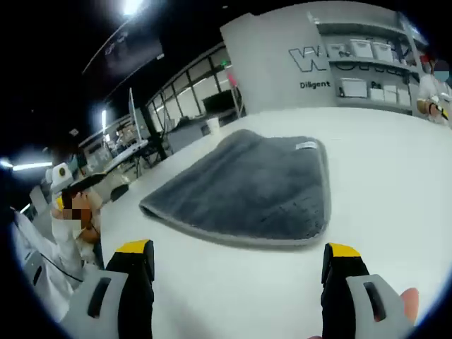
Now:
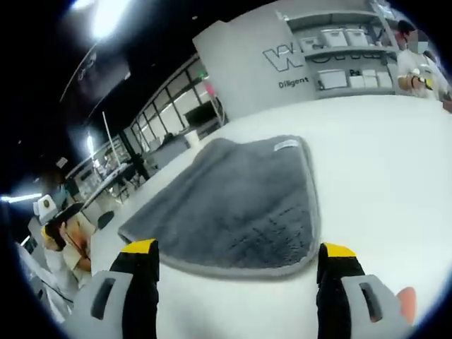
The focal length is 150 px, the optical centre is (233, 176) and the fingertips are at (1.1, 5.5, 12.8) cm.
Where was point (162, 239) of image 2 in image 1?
[193, 213]
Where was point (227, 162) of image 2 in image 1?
[253, 153]
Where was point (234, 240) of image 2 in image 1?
[262, 216]
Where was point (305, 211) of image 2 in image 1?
[320, 201]
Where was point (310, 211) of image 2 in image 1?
[324, 201]
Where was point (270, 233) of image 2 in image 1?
[293, 213]
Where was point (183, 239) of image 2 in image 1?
[213, 213]
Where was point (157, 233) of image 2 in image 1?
[185, 207]
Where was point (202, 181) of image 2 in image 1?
[229, 166]
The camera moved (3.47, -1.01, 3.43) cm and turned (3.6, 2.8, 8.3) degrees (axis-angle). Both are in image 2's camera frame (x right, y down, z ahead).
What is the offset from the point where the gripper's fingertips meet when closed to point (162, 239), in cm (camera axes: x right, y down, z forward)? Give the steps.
Match in image 1: (193, 213)
Lens distortion: too large to triangulate
Depth by eye ≈ 18.5 cm
Right of the camera ≈ -10.2 cm
Down from the camera ≈ 9.2 cm
Offset = (right, down, depth) - fingertips = (-10.2, 9.2, 18.5) - (1.1, 5.5, 12.8) = (-11.3, 3.7, 5.7) cm
Between the fingers? no
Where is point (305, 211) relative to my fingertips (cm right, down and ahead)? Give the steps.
Match in image 1: (320, 201)
Lens distortion: too large to triangulate
Depth by eye ≈ 13.9 cm
Right of the camera ≈ 7.5 cm
Down from the camera ≈ 3.7 cm
Offset = (right, down, depth) - fingertips = (7.5, 3.7, 13.9) - (1.1, 5.5, 12.8) = (6.4, -1.8, 1.1) cm
Between the fingers? no
